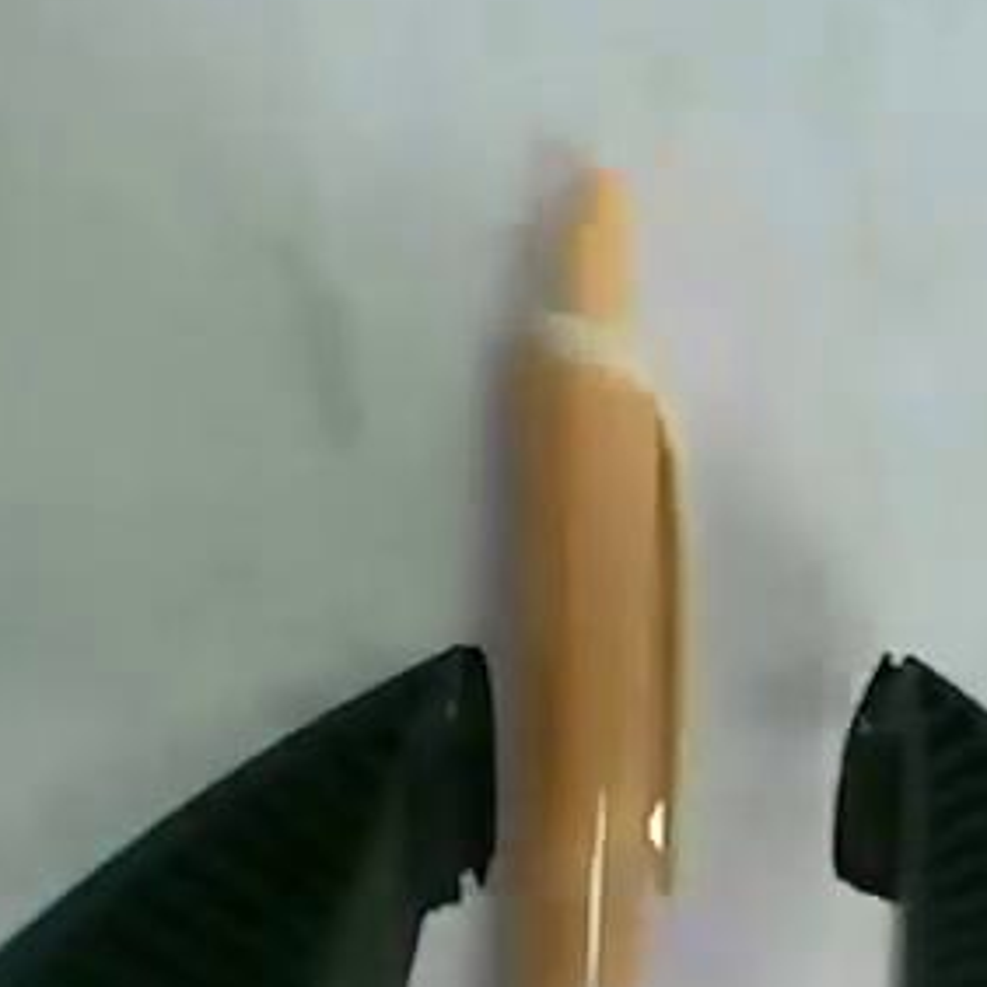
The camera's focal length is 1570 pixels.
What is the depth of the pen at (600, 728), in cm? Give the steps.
Real size ≈ 1.6 cm
Edge pixels: (503, 727), (685, 730)
Size in the image = √((685 − 503)² + (730 − 727)²) = 182 px
Depth = focal length × real size ÷ size in the image = 1570 × 1.6 ÷ 182 = 13.8 cm
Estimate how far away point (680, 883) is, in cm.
14.1
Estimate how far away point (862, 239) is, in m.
0.133
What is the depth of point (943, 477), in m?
0.133
